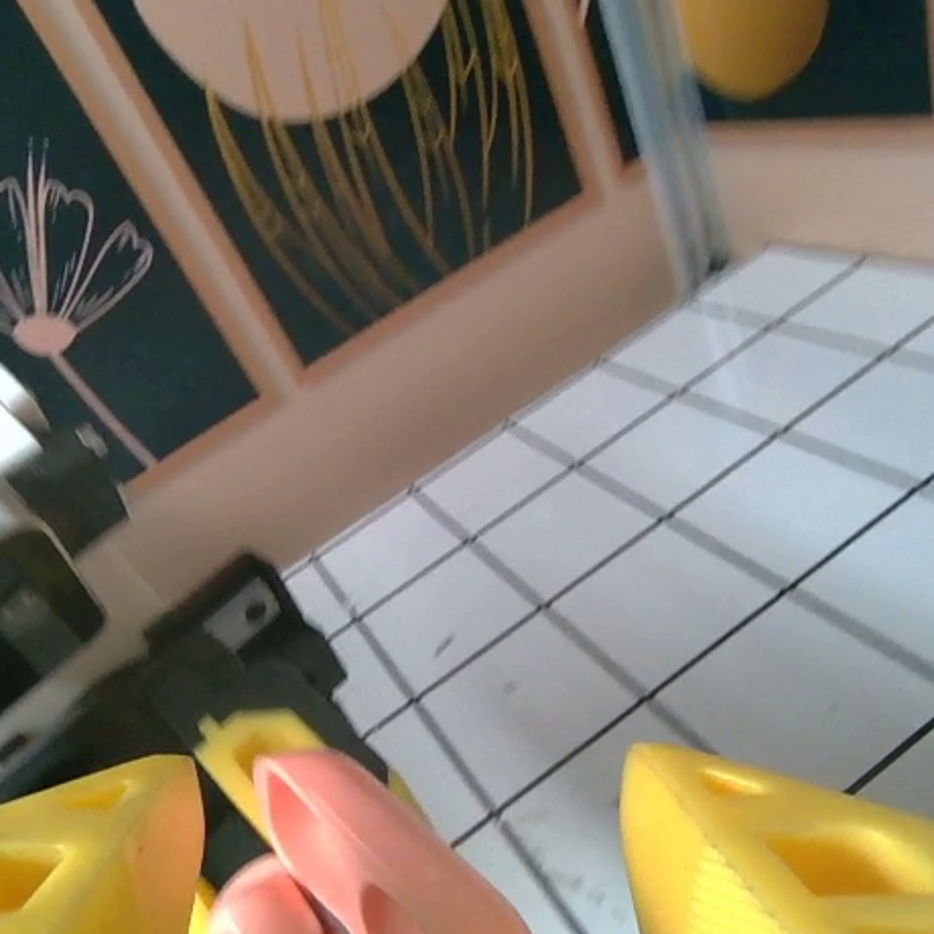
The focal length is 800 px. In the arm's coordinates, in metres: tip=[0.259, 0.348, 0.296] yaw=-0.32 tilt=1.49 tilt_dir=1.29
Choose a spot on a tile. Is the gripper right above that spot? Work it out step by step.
Tile: at (518, 709)
Spot straight below the gripper: (460, 873)
Offset right in the image ≈ -0.042 m, ignoring height (the point only appears right of the landing spot because of the viewpoint)
Offset up in the image ≈ 0.262 m
Image right, in the arm's axes = (cos(yaw), sin(yaw)) = (cos(-0.32), sin(-0.32)) = (0.949, -0.315)
Image up, in the arm's axes = (-sin(yaw), cos(yaw)) = (0.315, 0.949)
Move = offset right · image right + offset up · image up = -0.042 · (0.949, -0.315) + 0.262 · (0.315, 0.949) = (0.043, 0.262) m
New position = tip + move = (0.259, 0.348) + (0.043, 0.262) = (0.302, 0.610) m
Length of the move = √(0.043² + 0.262²) = 0.266 m
Lined up (within 0.02 m)? 0.266 ≥ 0.02, so no
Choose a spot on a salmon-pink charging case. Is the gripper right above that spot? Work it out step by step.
Salmon-pink charging case: at (360, 892)
Spot straight below the gripper: (460, 873)
Offset right in the image ≈ -0.016 m
Offset up in the image ≈ 0.003 m
Image right, in the arm's axes = (cos(yaw), sin(yaw)) = (cos(-0.32), sin(-0.32)) = (0.949, -0.315)
Image up, in the arm's axes = (-sin(yaw), cos(yaw)) = (0.315, 0.949)
Move = offset right · image right + offset up · image up = -0.016 · (0.949, -0.315) + 0.003 · (0.315, 0.949) = (-0.014, 0.008) m
New position = tip + move = (0.259, 0.348) + (-0.014, 0.008) = (0.245, 0.356) m
Length of the move = √((-0.014)² + 0.008²) = 0.016 m
Lined up (within 0.02 m)? 0.016 < 0.02, so yes
